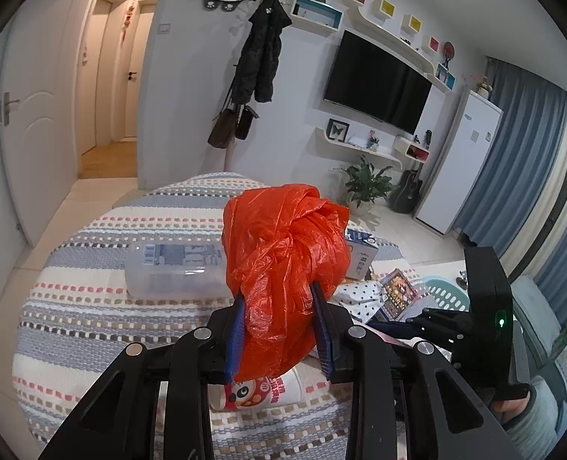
Query: Between pixel (280,57) and pixel (318,238), which is further from where the shot was taken?
Result: pixel (280,57)
Query: How far from pixel (318,238) is pixel (142,87) in centimetres? Number only.
Result: 177
Query: Which would the camera see as farther away: pixel (366,69) or pixel (142,87)?
Result: pixel (366,69)
Query: Is it pixel (258,100) or pixel (113,107) that's farther from the camera?
Result: pixel (113,107)
Query: Tell me how far into the scene pixel (225,52) sits, measured from the camera. Report lengths in centimetres. Number only.
Result: 119
